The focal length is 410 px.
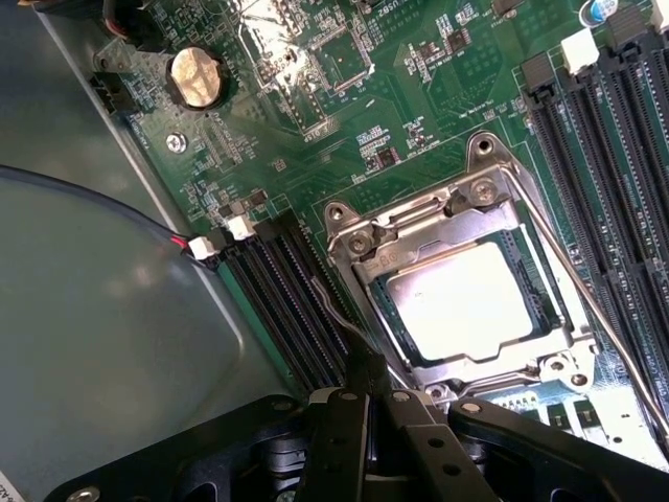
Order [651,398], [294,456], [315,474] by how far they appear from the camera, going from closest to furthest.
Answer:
[315,474] → [294,456] → [651,398]

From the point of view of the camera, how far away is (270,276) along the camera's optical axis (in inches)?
6.73

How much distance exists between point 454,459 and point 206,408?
0.109m

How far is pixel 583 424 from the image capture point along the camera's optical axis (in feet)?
0.526

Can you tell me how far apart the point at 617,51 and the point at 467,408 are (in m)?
0.098

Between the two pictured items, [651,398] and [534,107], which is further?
[651,398]

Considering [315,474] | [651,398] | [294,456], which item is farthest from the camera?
[651,398]

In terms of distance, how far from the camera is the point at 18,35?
0.142 m

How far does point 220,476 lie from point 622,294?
0.135 metres

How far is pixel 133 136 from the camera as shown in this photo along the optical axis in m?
0.168

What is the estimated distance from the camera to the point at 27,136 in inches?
5.20

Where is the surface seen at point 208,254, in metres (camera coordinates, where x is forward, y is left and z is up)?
(0.159, 0.049, 0.000)

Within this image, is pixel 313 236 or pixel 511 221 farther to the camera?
pixel 313 236

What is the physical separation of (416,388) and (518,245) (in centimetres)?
7.2

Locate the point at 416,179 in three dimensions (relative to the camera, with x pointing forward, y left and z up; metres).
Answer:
(0.144, -0.029, 0.027)

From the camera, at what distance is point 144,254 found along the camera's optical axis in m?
0.157

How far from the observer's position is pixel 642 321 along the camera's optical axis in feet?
0.452

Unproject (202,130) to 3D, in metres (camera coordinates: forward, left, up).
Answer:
(0.160, 0.051, 0.049)

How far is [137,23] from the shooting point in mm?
137

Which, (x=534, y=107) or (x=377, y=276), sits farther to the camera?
(x=377, y=276)

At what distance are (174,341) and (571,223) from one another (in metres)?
0.145

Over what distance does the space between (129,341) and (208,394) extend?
0.039 meters

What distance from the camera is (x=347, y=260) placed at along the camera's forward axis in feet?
0.520
